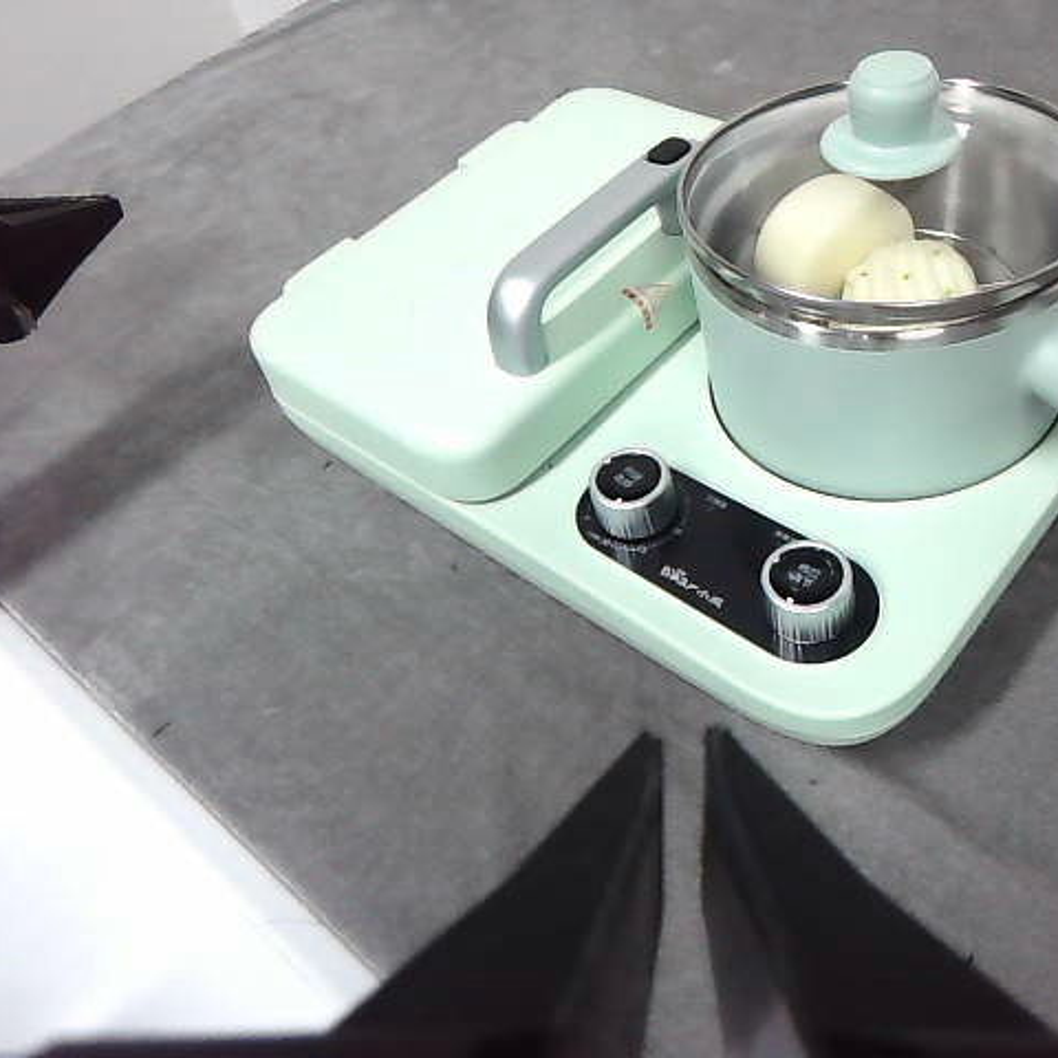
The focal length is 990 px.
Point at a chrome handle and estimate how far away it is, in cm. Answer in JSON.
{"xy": [558, 267], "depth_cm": 40.6}
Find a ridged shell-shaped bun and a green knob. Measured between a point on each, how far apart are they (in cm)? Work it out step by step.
Ridged shell-shaped bun: at (909, 274), depth ≈ 37.0 cm
Green knob: at (893, 115), depth ≈ 32.6 cm
Difference across the image ≈ 4.3 cm
Depth difference = 37.0 - 32.6 = 4.4 cm
Distance = √(difference across the image² + depth difference²) = √(4.3² + 4.4²) = 6.2 cm
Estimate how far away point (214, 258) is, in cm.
65.7
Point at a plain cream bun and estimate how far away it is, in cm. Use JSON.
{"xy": [832, 232], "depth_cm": 38.9}
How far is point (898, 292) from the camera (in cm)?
36.7
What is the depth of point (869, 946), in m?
0.075
